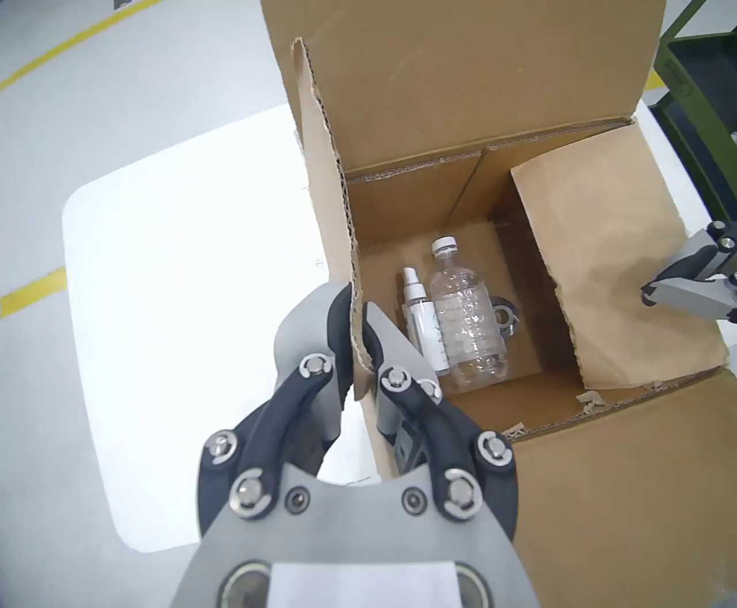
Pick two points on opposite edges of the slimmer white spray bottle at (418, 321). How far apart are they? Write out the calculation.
Actual size: about 3.7 cm
Endpoints: (407, 325), (436, 317)
Apparent size = sqrt((436 - 407)^2 + (325 - 317)^2) = 30 px
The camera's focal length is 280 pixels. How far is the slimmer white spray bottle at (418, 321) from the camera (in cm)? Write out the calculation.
Distance from the camera = focal length * actual size / apparent size = 280 * 3.7 / 30 = 34.5 cm
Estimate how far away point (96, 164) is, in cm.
114.3
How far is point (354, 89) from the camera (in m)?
0.178
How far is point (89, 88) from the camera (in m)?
1.211
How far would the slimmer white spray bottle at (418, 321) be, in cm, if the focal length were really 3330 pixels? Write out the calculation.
Distance from the camera = focal length * actual size / apparent size = 3330 * 3.7 / 30 = 410.7 cm
